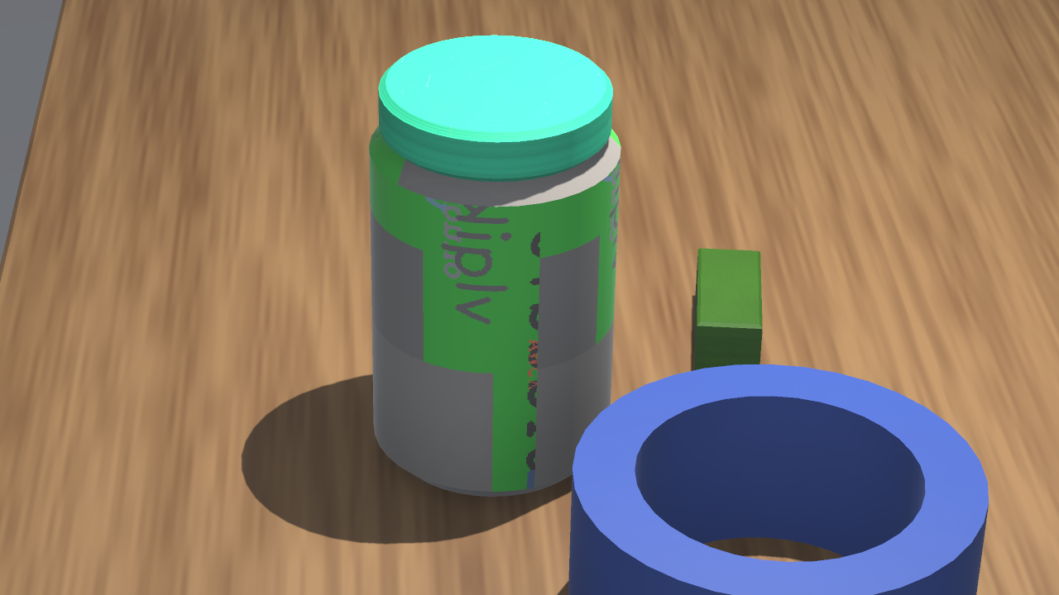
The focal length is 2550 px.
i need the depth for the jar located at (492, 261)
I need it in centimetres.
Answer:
69.4 cm
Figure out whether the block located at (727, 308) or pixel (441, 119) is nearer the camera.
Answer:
Pixel (441, 119)
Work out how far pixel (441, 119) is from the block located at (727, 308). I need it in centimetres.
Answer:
14.9 cm
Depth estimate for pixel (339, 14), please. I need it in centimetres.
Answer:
102.8 cm
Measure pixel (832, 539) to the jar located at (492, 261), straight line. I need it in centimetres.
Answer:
12.6 cm
